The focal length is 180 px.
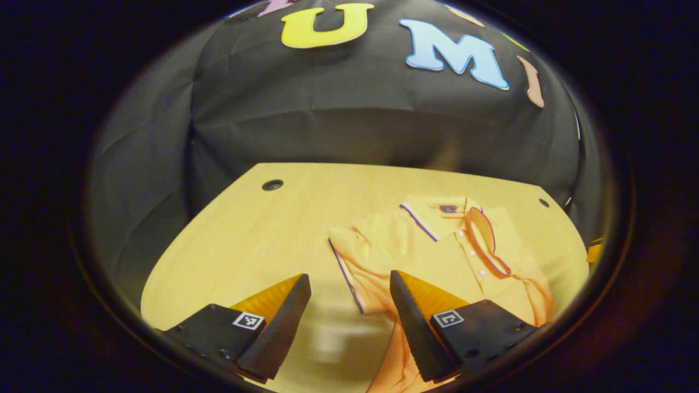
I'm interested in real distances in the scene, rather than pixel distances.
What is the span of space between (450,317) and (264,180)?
0.496 metres

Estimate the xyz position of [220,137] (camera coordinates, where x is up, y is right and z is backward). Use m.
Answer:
(0.315, -0.563, -0.558)

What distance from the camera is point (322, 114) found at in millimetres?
476

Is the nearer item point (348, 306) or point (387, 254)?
point (348, 306)

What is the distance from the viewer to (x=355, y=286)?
18.8 centimetres

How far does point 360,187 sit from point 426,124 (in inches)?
12.21

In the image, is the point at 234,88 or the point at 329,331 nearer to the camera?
the point at 329,331

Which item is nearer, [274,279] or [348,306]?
[348,306]

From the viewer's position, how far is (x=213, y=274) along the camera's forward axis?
178mm

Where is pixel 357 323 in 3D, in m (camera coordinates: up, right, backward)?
(-0.149, 0.009, -0.144)

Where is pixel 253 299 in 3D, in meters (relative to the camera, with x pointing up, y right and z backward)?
(-0.075, -0.065, -0.087)

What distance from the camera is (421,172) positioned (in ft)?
1.578

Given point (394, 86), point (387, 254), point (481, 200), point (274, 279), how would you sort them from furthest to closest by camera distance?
point (394, 86), point (481, 200), point (387, 254), point (274, 279)

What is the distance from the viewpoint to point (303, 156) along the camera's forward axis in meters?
0.570

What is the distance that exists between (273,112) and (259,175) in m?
0.257

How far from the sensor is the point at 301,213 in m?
0.317

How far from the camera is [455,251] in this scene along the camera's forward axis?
0.217 metres

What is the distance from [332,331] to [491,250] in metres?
0.246

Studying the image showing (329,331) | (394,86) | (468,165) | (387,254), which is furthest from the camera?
(468,165)

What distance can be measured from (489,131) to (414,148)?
0.939 ft

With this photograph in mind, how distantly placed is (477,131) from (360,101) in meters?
0.386

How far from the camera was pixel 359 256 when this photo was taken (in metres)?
0.228

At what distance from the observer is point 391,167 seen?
51.4cm
